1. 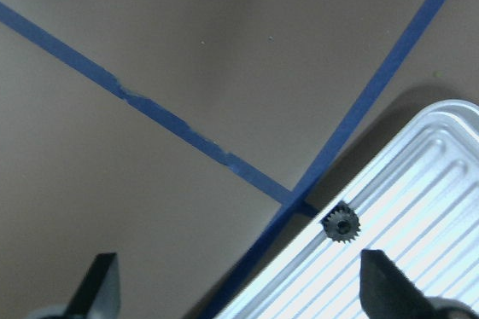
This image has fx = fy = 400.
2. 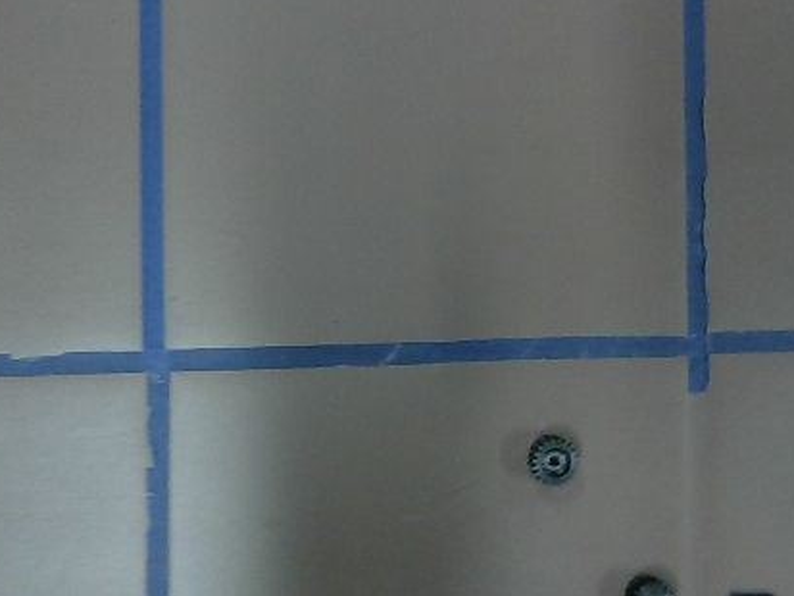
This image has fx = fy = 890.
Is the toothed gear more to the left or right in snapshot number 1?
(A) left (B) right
(B)
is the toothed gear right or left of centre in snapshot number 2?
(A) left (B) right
(B)
